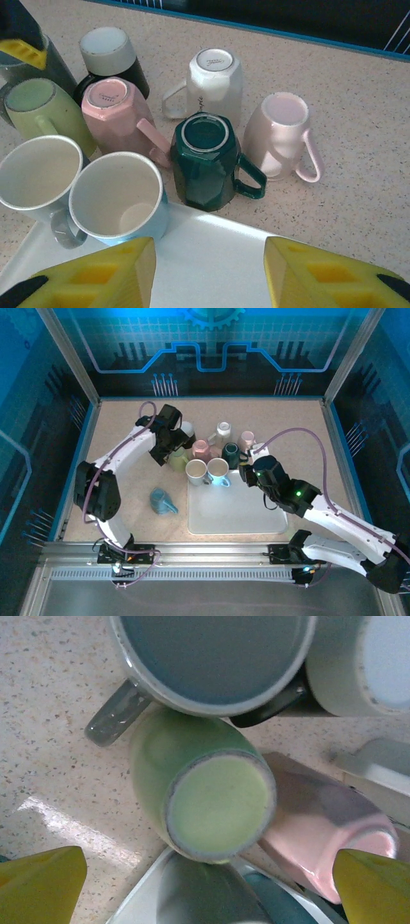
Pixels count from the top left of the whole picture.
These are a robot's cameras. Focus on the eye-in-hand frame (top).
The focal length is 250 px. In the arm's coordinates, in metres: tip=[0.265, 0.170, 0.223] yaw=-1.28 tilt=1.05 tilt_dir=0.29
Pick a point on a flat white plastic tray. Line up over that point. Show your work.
Flat white plastic tray: at (218, 256)
Where the gripper would land: (209, 298)
Gap right in the picture ≈ 0.010 m
Gap up in the picture ≈ 0.042 m
Picture right, in the arm's axes = (cos(yaw), sin(yaw)) = (cos(-1.28), sin(-1.28)) = (0.287, -0.958)
Picture up, in the arm's axes = (-sin(yaw), cos(yaw)) = (0.958, 0.287)
Move = gap right · picture right + gap up · picture up = 0.010 · (0.287, -0.958) + 0.042 · (0.958, 0.287) = (0.043, 0.002) m
New position = tip + move = (0.265, 0.170) + (0.043, 0.002) = (0.308, 0.172) m
Distance to move = √(0.043² + 0.002²) = 0.043 m
Already lined up (within 0.02 m)? 0.043 ≥ 0.02, so no
